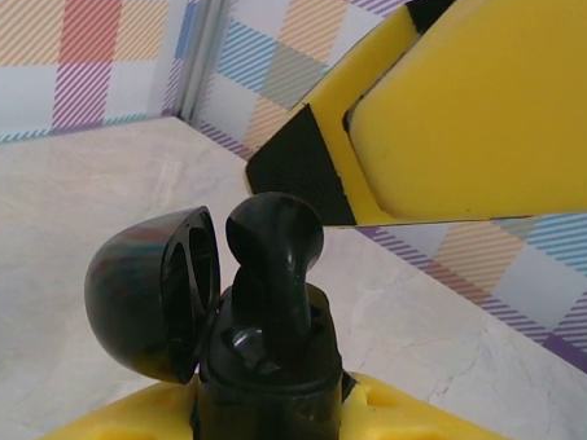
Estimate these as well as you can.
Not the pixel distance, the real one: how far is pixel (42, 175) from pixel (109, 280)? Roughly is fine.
around 0.54 metres
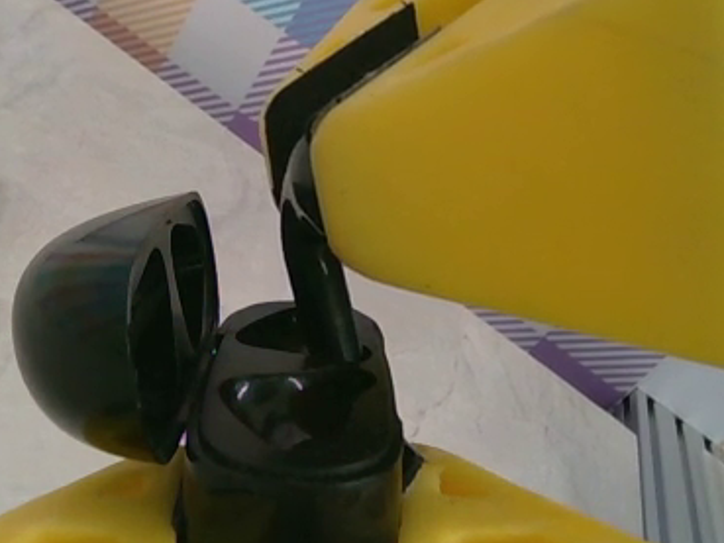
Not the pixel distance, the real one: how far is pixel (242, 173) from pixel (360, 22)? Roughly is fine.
around 0.52 metres
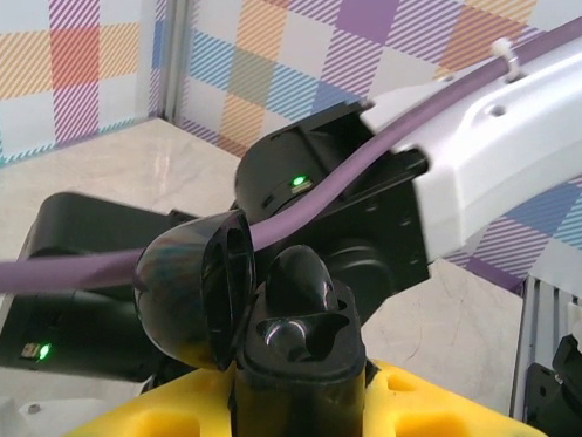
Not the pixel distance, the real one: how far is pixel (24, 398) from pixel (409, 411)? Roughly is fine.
around 0.41 metres
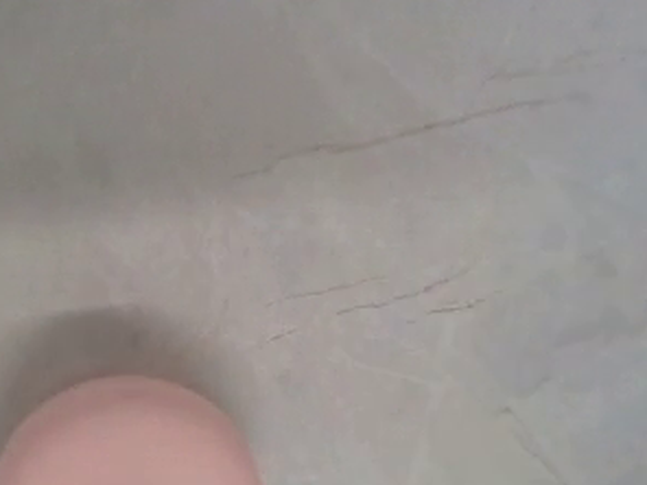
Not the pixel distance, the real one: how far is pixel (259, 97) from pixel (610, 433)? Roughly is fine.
around 0.10 metres
